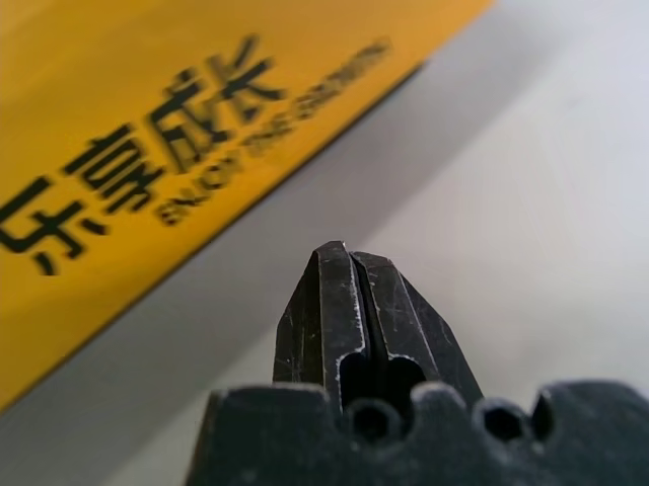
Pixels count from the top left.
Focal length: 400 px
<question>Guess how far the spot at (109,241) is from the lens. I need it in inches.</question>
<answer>3.4</answer>
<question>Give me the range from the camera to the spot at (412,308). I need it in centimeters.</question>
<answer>7.2</answer>
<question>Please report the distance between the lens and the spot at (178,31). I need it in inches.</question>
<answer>2.8</answer>
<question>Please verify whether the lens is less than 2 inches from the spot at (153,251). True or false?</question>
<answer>False</answer>
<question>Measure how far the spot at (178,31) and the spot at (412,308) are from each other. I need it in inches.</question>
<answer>2.5</answer>
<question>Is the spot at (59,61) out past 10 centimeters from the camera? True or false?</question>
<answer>False</answer>
